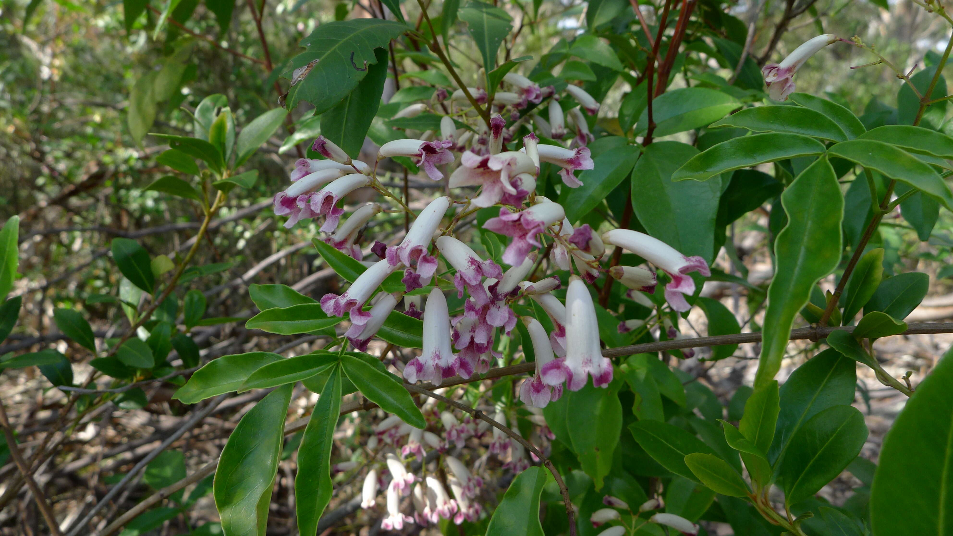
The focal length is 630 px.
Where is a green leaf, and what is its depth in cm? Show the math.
Position in the image: (800, 255)
Endpoints: (763, 384), (847, 142)
Span in pixels = √((847 − 763)² + (384 − 142)²) = 256 px
True span ≈ 4.5 cm
Depth = focal length × true span / span in pixels = 630 × 4.5 / 256 = 11.1 cm
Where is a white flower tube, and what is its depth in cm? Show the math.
Position in the image: (579, 343)
Endpoints: (577, 390), (580, 279)
Span in pixels = √((580 − 577)² + (390 − 279)²) = 111 px
True span ≈ 2.4 cm
Depth = focal length × true span / span in pixels = 630 × 2.4 / 111 = 13.6 cm
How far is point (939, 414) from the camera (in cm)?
9.3
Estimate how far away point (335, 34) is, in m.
0.154
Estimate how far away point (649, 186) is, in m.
0.165
